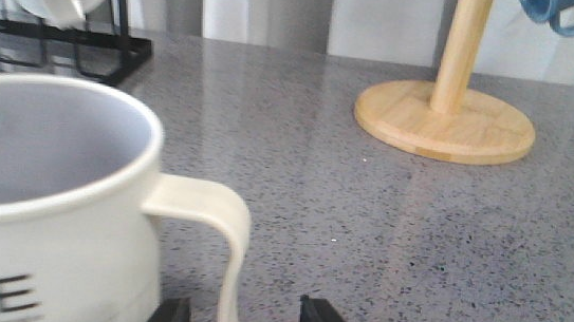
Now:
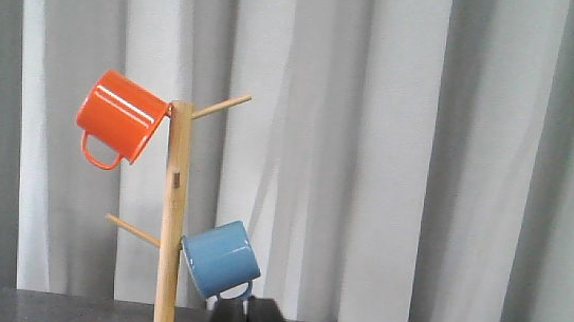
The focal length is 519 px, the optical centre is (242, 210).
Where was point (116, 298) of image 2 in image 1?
[333, 53]
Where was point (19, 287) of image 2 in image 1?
[208, 36]
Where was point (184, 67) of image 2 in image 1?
out of view
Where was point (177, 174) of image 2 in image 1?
out of view
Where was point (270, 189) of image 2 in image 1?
out of view
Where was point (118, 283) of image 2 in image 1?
[335, 33]
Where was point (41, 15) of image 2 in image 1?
out of view
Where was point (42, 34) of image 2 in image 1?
out of view
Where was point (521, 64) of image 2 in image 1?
out of view
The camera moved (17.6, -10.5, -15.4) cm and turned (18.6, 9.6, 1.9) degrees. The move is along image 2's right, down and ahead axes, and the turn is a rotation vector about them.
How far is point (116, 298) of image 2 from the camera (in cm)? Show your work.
Same point in image 1: (333, 53)
Lens distortion: small
With the camera's turn undone = (333, 53) rotated by (-18.6, -9.6, -1.9) degrees = (240, 226)
Parallax in x = 240 − 116 = 124 px
Pixels from centre = 240 − 242 = -2 px
Depth = (focal length × move right − pixels from centre × move ahead) ÷ parallax = (519 × 17.6 − (-2) × (-15.4)) ÷ 124 = (9134.4 − 30.8) ÷ 124 = 9103.6 ÷ 124 = 73.4 cm
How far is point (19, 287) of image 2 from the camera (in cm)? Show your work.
Same point in image 1: (208, 36)
Lens distortion: small
With the camera's turn undone = (208, 36) rotated by (-18.6, -9.6, -1.9) degrees = (119, 211)
Parallax in x = 119 − 19 = 100 px
Pixels from centre = 119 − 242 = -123 px
Depth = (focal length × move right − pixels from centre × move ahead) ÷ parallax = (519 × 17.6 − (-123) × (-15.4)) ÷ 100 = (9134.4 − 1894.2) ÷ 100 = 7240.2 ÷ 100 = 72.4 cm
